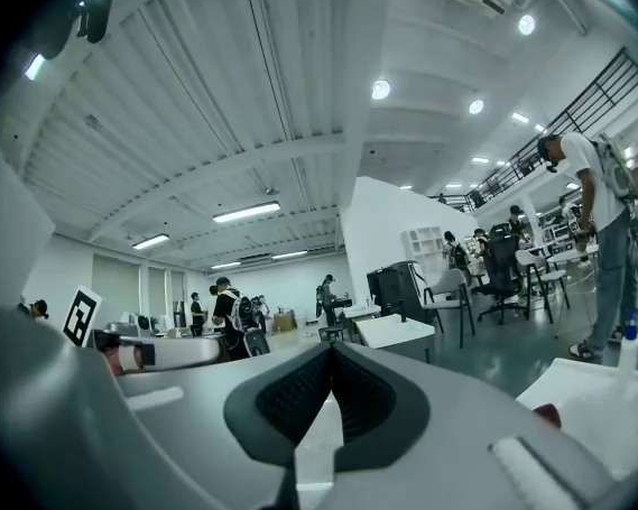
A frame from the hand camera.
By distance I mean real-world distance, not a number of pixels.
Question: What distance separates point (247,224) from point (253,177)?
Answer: 1.531 m

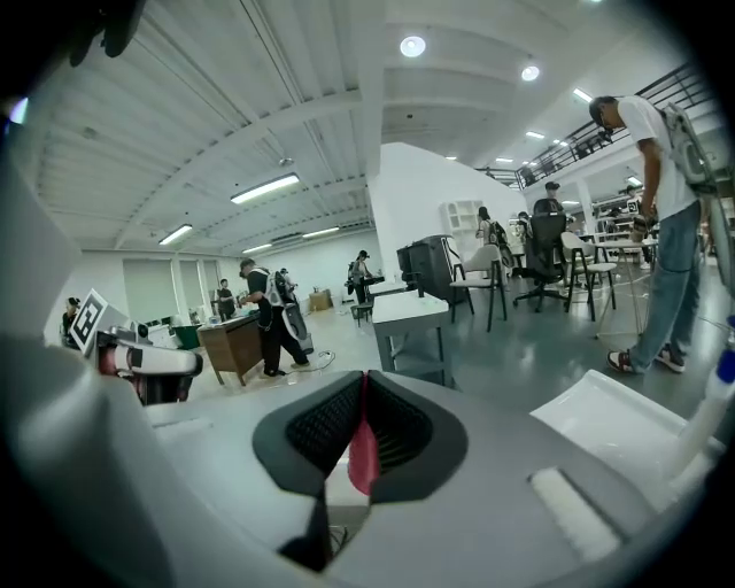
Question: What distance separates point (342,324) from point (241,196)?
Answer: 2.973 m

